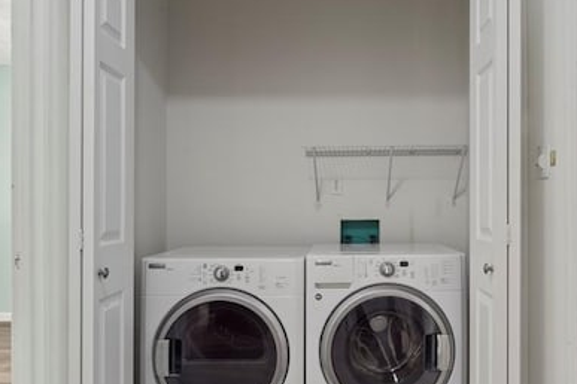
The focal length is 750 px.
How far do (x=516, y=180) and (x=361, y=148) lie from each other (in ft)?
5.20

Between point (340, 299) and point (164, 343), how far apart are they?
0.71 meters

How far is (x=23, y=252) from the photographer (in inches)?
90.6

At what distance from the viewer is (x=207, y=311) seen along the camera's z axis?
9.65 ft

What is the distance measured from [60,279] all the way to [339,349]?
1123mm

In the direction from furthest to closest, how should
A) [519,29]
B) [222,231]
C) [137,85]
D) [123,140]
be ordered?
[222,231] → [137,85] → [123,140] → [519,29]

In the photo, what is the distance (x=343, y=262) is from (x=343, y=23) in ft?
4.77

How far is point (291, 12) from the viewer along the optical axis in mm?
3853

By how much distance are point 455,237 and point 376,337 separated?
3.34 feet

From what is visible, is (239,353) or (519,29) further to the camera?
(239,353)

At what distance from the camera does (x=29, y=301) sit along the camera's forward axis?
2303 mm

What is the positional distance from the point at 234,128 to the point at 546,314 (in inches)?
77.2

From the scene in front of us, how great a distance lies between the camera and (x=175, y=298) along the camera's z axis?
2.92m

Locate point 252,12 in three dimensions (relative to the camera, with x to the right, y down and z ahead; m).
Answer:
(-0.18, -0.93, 3.85)

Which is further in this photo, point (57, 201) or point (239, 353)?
point (239, 353)

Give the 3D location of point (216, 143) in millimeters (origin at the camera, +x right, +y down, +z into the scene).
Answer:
(-367, -248, 3831)

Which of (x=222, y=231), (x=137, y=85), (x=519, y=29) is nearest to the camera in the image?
(x=519, y=29)

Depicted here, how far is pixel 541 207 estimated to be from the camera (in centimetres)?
240

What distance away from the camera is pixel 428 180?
3.80 meters

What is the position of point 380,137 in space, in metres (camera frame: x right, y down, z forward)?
(0.47, -0.28, 3.80)

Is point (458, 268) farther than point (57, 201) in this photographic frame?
Yes

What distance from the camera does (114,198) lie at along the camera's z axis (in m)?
2.52

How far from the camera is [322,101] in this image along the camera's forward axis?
150 inches
